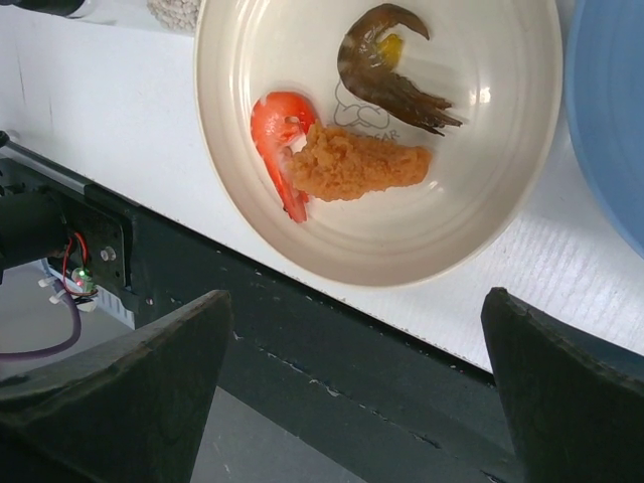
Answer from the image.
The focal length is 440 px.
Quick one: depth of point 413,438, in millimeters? About 285 mm.
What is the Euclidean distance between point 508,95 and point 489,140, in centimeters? roughly 2.1 cm
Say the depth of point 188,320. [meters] Roughly 0.117 m.
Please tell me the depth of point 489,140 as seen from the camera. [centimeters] Somewhere near 19.8 cm.
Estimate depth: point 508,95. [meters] I'd say 0.188 m.
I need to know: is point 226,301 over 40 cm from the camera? No
